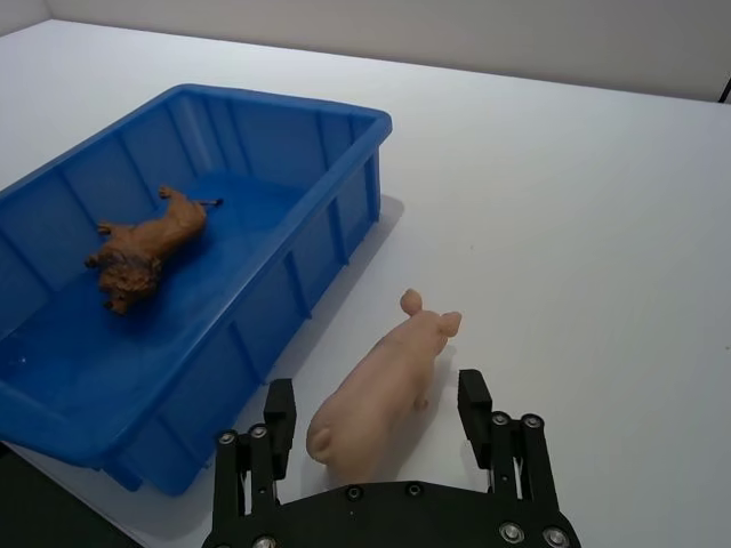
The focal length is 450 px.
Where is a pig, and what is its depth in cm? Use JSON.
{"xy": [394, 362], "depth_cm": 18.4}
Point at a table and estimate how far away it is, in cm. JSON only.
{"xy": [594, 218], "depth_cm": 30.2}
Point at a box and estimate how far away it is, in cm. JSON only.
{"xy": [343, 111], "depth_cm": 28.8}
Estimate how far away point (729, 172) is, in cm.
32.1
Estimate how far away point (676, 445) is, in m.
0.196
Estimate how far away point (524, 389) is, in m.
0.221
